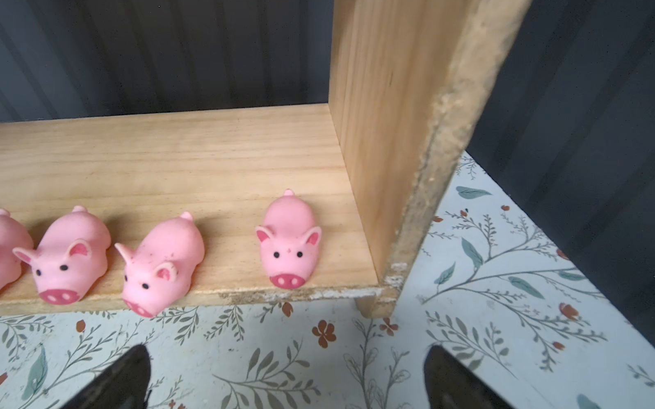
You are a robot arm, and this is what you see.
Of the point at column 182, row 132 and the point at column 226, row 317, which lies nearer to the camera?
The point at column 226, row 317.
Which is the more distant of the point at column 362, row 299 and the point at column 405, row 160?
The point at column 362, row 299.
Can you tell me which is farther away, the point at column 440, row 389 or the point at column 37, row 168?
The point at column 37, row 168.
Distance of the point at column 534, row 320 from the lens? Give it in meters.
0.218 m.
